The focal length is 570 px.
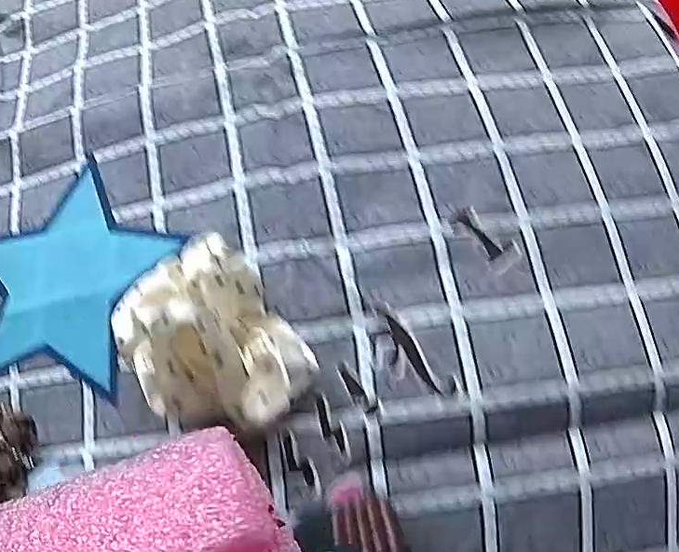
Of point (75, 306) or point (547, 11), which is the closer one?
point (75, 306)

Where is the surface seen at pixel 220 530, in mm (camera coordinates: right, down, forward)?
(-15, 33, 69)

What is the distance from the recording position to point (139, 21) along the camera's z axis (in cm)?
32.3

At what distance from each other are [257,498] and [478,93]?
25.4 centimetres

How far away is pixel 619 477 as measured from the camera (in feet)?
0.690

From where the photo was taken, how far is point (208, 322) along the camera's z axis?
0.632 ft

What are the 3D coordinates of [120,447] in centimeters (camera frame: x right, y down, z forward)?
(-9.5, 7.4, 23.0)

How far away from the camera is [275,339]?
217mm

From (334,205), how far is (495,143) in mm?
86

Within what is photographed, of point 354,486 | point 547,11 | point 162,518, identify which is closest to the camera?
point 162,518

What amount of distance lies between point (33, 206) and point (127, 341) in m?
0.128

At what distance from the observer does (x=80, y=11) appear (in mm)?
335

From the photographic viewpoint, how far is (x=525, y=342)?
9.15 inches

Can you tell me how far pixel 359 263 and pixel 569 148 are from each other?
123 mm

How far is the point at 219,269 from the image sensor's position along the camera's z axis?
0.214 m

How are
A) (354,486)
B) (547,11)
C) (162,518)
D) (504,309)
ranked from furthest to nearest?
(547,11) → (504,309) → (354,486) → (162,518)

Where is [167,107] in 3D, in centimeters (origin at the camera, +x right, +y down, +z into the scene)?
(-8.7, -9.4, 29.2)

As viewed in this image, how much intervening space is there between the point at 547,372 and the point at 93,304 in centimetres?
20.8

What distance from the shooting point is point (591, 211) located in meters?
0.253

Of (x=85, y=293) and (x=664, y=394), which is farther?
(x=85, y=293)

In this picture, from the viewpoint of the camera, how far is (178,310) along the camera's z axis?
0.191 metres

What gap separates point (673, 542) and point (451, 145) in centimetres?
20.1

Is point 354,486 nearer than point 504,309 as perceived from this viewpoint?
Yes
